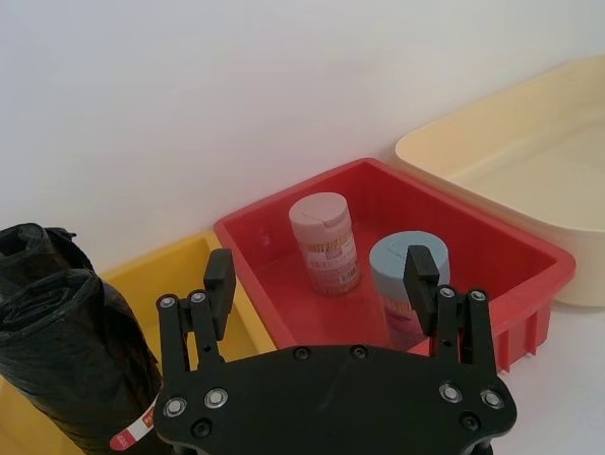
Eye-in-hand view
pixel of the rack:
Rack not found.
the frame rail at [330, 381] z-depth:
Not in view.
pixel of the garbage bag:
[76, 352]
distance the surface at [388, 333] to the surface at [287, 202]:
17.8 centimetres.
